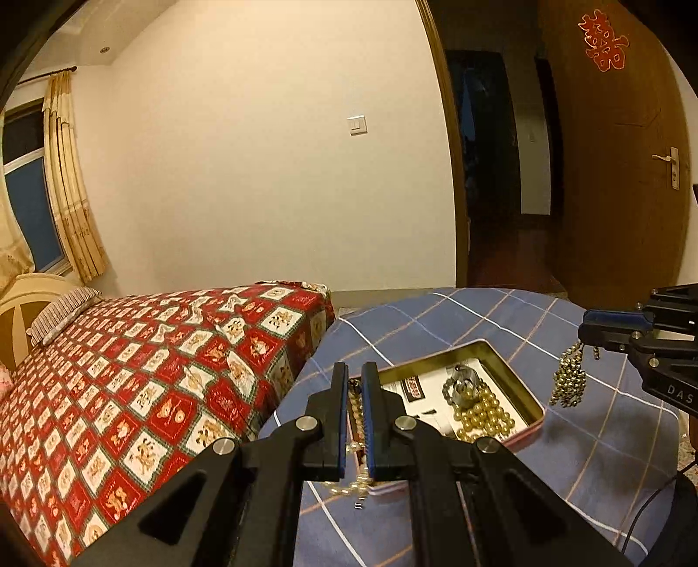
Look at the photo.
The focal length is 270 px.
Query: What is the true 3D distance from pixel (178, 329) to pixel (570, 206)?
Result: 195.9 centimetres.
Query: Camera distance of pixel (184, 225)?
Result: 163.3 centimetres.
Query: Depth to pixel (284, 228), please.
Result: 152.4 centimetres.
Query: Depth estimate for pixel (220, 230), please.
Result: 160.6 centimetres.
Query: I need the depth offset of pixel (570, 206) relative to pixel (178, 329), please.
Result: 55.0 centimetres.
Query: Between pixel (272, 340) and pixel (350, 116), which is further from where the shot was taken?
Result: Pixel (350, 116).
Query: Estimate the distance that separates pixel (350, 116) and pixel (272, 340).
Result: 118.8 centimetres.
